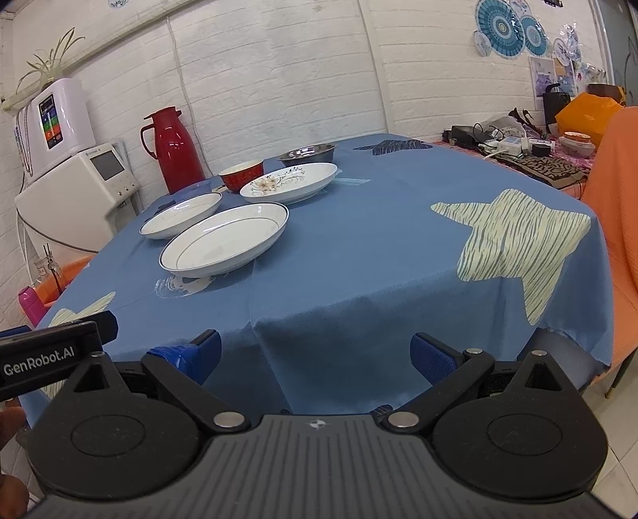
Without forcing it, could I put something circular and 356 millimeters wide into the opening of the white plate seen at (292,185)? No.
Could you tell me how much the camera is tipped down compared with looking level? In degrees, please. 30 deg.
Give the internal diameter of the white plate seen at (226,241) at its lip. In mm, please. 170 millimeters.
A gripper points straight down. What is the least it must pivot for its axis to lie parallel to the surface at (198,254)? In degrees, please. 81 deg.
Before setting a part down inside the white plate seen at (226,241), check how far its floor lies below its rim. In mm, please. 25 millimeters.
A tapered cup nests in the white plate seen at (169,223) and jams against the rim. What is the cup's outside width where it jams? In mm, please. 161 millimeters.
